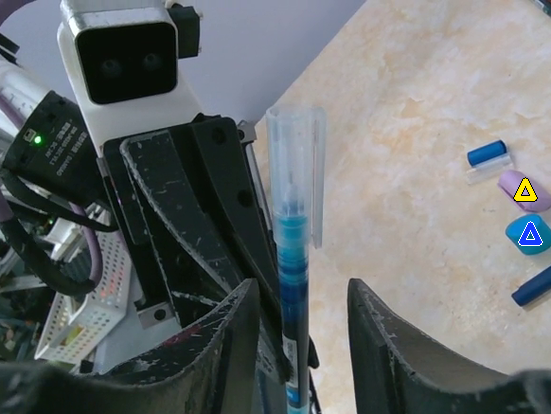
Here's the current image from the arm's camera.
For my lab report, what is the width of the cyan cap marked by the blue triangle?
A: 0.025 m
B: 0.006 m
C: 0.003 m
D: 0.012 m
A
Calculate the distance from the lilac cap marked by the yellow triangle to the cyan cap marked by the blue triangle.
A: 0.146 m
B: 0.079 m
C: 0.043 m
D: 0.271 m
C
